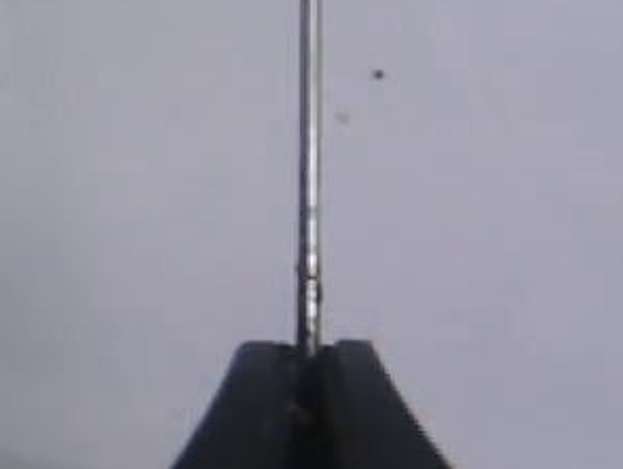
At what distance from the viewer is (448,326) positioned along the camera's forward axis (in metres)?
0.192

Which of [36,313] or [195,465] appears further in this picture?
[36,313]

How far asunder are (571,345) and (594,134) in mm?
37

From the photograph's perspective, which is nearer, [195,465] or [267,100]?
[195,465]

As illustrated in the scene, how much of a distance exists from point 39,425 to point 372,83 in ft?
0.325

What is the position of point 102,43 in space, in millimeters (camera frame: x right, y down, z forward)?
(-45, -41, 220)

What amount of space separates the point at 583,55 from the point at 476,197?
1.26 inches

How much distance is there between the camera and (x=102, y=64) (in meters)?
0.220

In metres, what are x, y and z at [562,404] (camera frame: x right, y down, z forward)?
(0.043, 0.029, 0.185)

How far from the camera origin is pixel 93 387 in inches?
8.54

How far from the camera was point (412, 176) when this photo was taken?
0.642 ft

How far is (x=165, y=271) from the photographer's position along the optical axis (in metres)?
0.212

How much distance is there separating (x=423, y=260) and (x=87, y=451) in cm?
8.0

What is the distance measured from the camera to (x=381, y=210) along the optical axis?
7.78 inches

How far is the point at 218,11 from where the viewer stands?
0.211 m

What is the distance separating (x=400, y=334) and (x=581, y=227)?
0.126 ft

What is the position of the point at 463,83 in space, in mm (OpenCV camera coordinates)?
(28, -28, 193)

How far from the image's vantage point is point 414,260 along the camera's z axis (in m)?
0.195

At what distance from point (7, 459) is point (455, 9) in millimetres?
130

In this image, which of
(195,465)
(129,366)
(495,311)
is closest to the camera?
(195,465)

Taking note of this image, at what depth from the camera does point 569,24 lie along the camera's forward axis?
18.7cm

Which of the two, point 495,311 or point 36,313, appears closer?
point 495,311

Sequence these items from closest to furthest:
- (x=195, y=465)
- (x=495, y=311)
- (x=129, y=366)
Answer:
1. (x=195, y=465)
2. (x=495, y=311)
3. (x=129, y=366)
